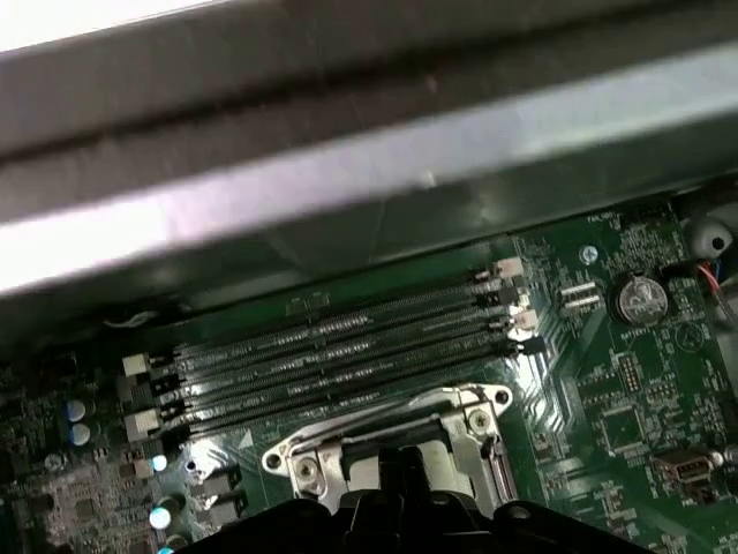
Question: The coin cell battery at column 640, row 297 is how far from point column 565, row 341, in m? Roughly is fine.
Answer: around 0.03 m

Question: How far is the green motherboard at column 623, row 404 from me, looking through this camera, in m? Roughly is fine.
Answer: around 0.19 m

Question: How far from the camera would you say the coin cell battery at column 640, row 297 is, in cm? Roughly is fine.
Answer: around 18 cm

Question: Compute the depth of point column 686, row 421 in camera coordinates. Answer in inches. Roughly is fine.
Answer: around 7 in

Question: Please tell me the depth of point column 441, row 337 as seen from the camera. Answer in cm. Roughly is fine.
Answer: around 18 cm

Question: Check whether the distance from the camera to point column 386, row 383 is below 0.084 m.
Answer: no

